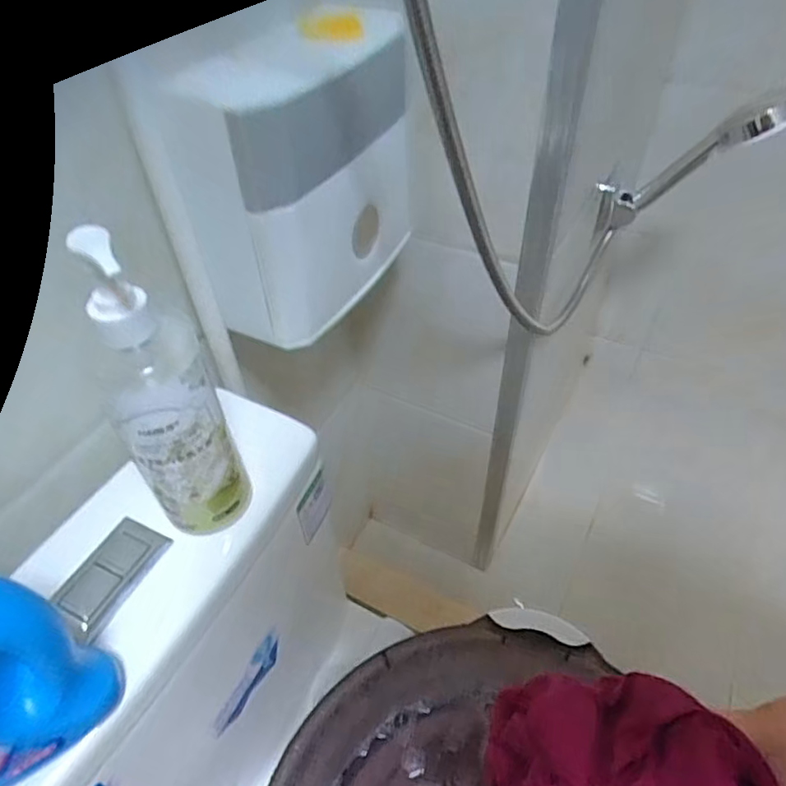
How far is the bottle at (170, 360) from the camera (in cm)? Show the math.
Edge pixels: (101, 226), (211, 534)
Physical span ≈ 20.3 cm
Apparent span = sqrt((211 - 101)^2 + (534 - 226)^2) = 327 px
Focal length ≈ 570 px
Distance = focal length * physical span / apparent span = 570 * 20.3 / 327 = 35.4 cm
